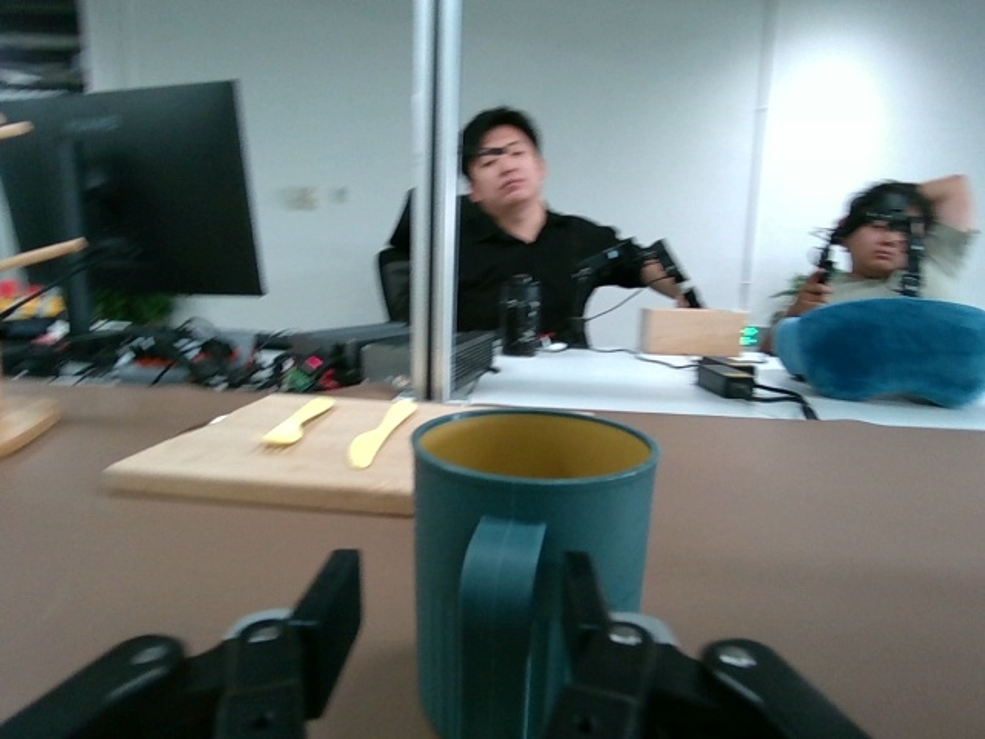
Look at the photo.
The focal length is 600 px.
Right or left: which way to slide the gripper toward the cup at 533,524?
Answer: Right
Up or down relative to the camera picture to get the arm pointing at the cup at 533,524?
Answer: Up
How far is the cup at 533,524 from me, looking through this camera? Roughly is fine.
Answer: 16 cm
